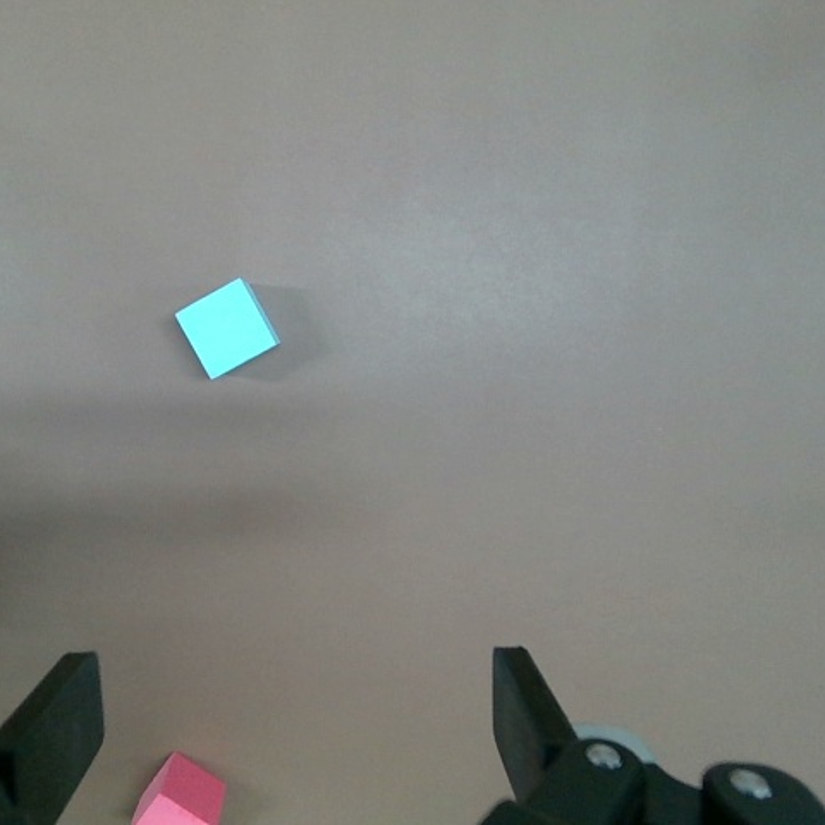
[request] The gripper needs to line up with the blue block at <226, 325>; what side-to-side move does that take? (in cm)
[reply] left 7.6
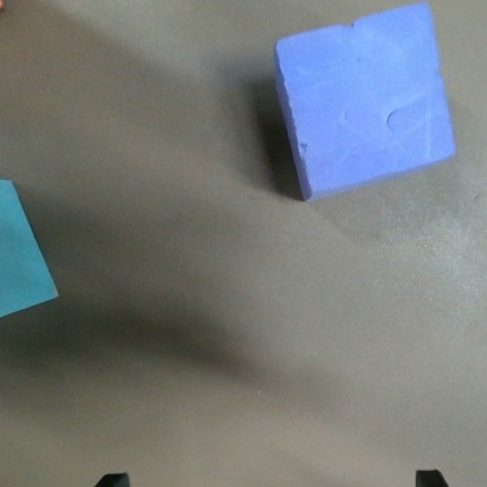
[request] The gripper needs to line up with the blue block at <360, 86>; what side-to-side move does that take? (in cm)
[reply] right 3.2
